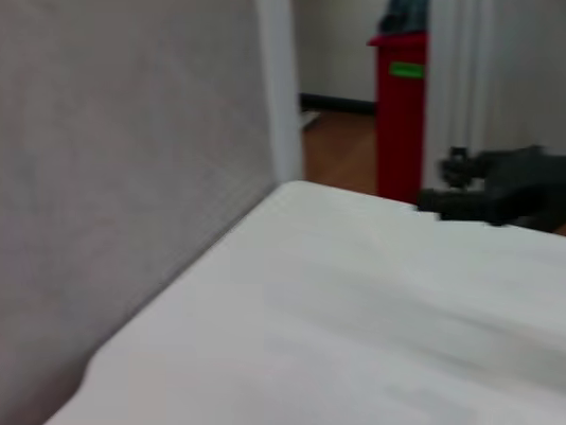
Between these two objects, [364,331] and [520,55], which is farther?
[520,55]

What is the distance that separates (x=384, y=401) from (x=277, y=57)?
463mm

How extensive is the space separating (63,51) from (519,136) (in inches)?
44.20

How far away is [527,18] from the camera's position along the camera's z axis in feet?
4.15

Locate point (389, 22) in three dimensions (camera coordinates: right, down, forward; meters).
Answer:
(0.286, -0.513, 1.756)

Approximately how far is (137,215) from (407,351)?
318mm

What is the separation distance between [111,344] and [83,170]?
0.678 ft

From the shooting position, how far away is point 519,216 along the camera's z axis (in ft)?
1.62

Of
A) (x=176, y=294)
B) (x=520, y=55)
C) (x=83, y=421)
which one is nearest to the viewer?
(x=83, y=421)

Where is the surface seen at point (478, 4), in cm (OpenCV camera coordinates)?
(35.2, -37.6, 118.7)

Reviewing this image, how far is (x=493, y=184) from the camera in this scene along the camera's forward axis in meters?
0.50

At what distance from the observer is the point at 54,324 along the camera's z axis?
641mm

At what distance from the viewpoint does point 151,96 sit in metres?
0.67

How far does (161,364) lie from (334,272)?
0.746 ft

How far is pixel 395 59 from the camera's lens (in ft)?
5.75

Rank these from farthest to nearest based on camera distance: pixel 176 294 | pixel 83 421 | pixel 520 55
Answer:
pixel 520 55 → pixel 176 294 → pixel 83 421

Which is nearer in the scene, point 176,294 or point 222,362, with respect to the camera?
point 222,362

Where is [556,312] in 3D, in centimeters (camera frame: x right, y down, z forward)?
(27.9, 10.1, 67.8)

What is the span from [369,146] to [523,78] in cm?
120.5

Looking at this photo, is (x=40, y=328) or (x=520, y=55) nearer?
(x=40, y=328)

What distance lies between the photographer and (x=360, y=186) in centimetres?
230.3

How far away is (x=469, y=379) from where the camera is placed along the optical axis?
618 mm

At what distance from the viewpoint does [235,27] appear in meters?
0.77
